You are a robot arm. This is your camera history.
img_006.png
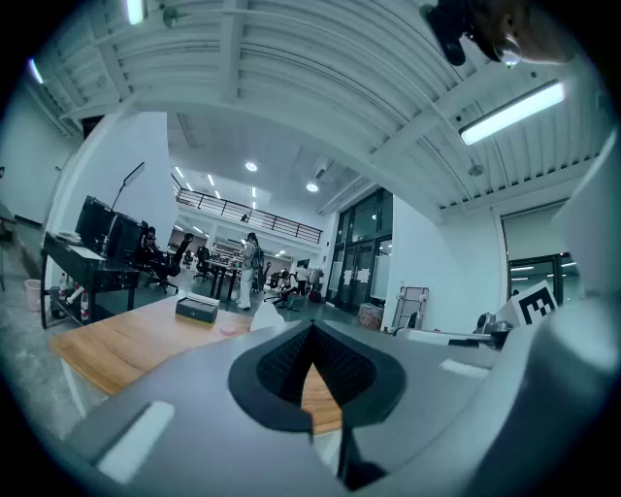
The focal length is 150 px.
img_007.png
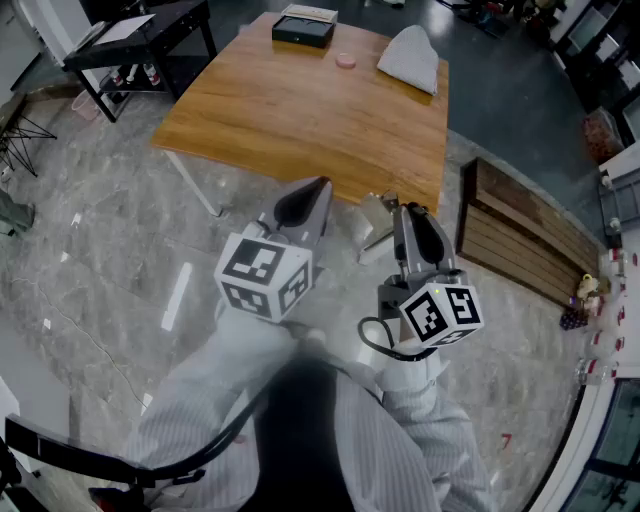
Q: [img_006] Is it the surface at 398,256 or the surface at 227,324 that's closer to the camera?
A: surface at 227,324
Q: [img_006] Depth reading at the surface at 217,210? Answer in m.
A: 5.76
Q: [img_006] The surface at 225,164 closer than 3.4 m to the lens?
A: No.
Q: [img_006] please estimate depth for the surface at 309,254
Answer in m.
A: 7.16
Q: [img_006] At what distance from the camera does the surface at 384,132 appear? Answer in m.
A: 1.31
